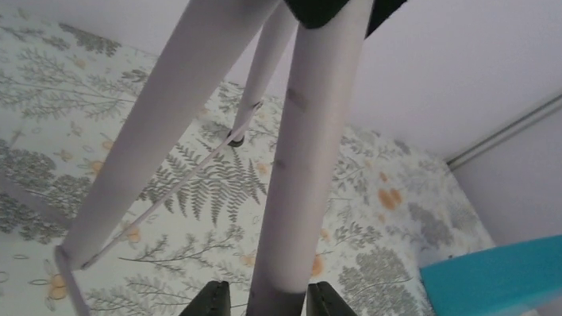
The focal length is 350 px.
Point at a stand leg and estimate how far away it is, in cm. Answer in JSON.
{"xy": [328, 46], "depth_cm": 6.2}
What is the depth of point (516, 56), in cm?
58.0
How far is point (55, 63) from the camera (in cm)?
30.9
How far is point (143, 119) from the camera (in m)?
0.108
